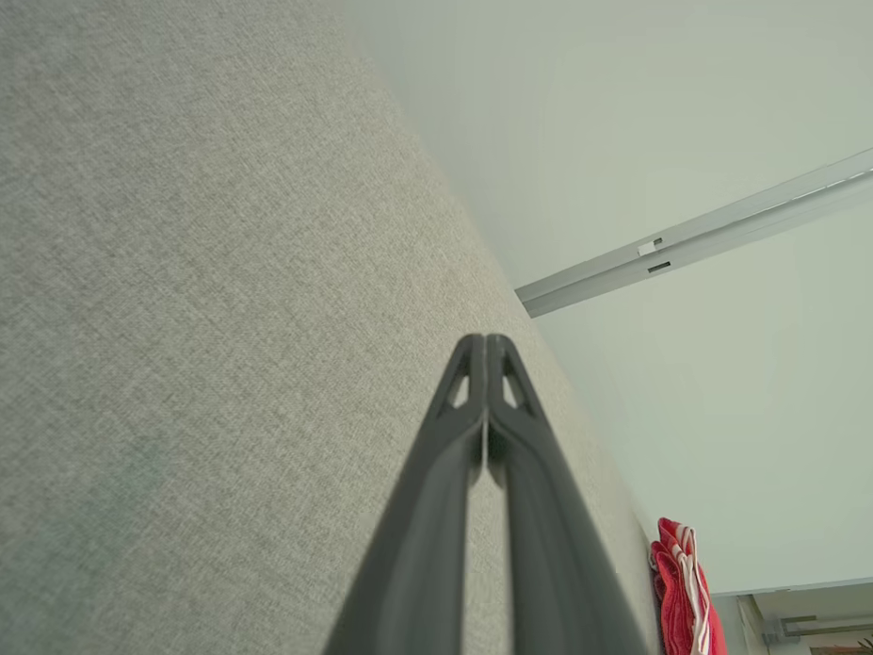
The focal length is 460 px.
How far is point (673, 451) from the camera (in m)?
0.956
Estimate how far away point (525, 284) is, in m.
0.795
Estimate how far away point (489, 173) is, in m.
0.693
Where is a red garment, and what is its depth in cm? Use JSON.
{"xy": [693, 632], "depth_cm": 47.0}
